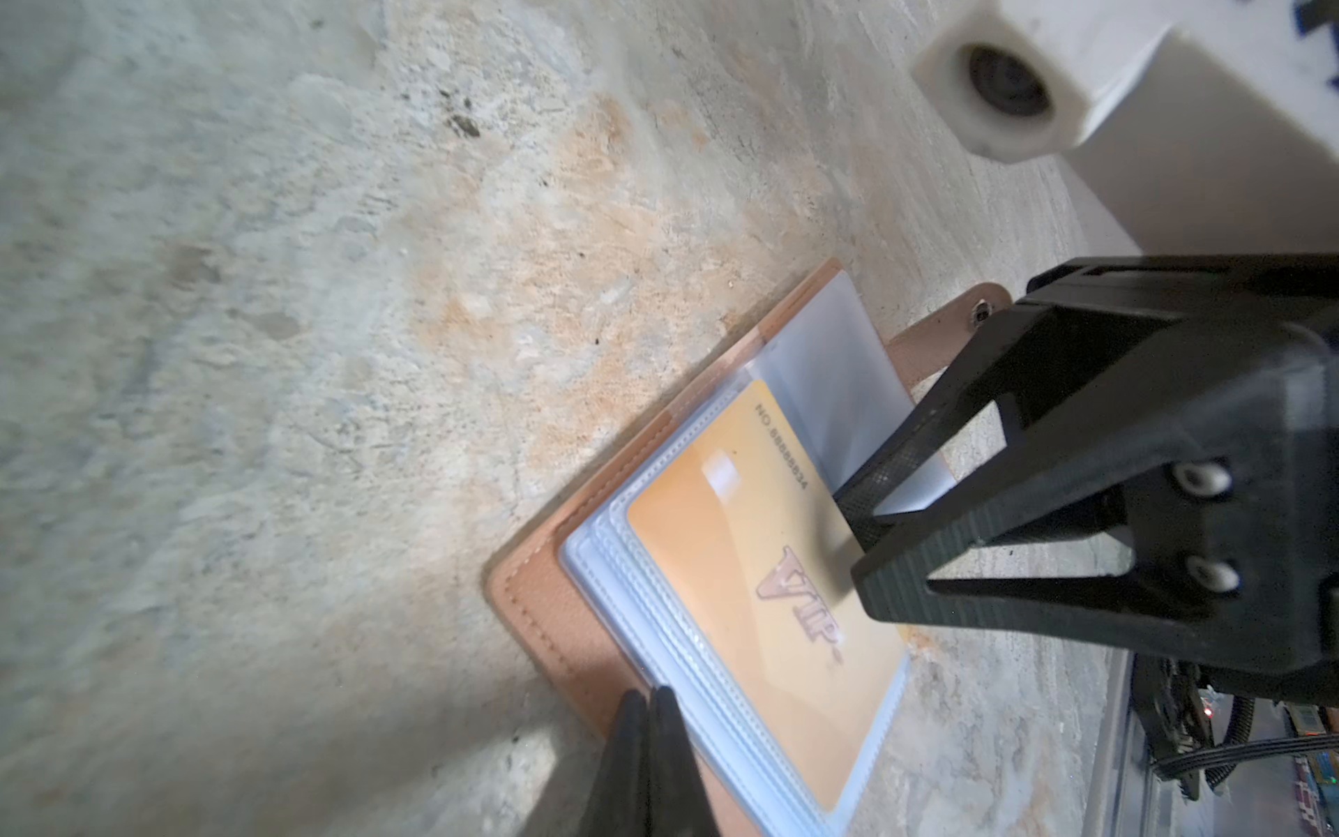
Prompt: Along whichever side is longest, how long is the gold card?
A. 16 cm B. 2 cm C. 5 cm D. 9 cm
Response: D.

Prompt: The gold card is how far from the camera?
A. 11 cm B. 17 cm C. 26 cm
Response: A.

